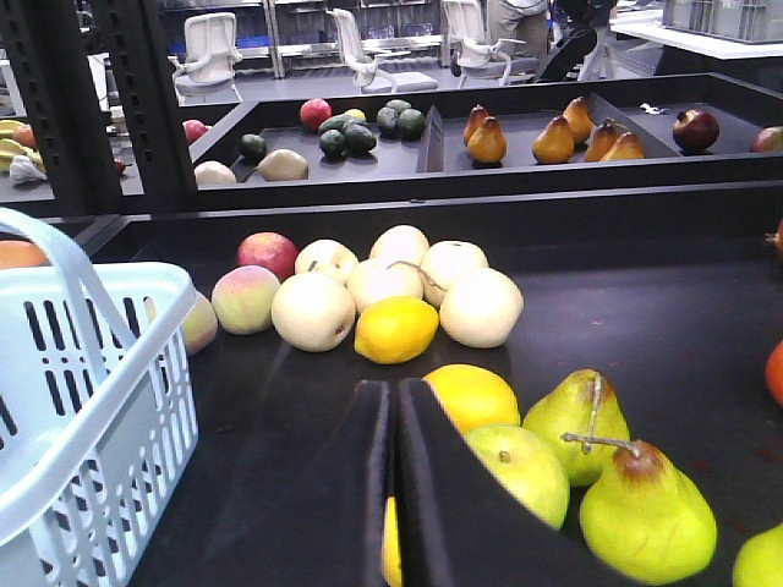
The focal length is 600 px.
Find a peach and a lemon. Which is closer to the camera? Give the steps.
Peach: pixel (242, 294), depth ≈ 65.2 cm
Lemon: pixel (398, 324), depth ≈ 57.9 cm
Depths: 57.9 < 65.2
Closer: lemon
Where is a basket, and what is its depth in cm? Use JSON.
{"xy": [99, 431], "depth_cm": 32.2}
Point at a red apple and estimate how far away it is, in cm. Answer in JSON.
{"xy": [697, 129], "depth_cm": 112.2}
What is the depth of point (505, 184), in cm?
91.7
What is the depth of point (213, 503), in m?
0.461
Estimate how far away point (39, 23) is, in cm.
78.6
